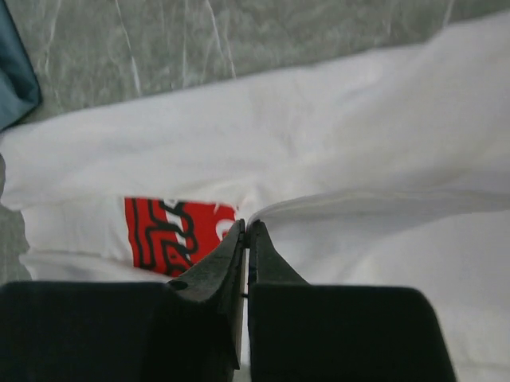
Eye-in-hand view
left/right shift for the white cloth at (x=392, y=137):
3.7 inches right
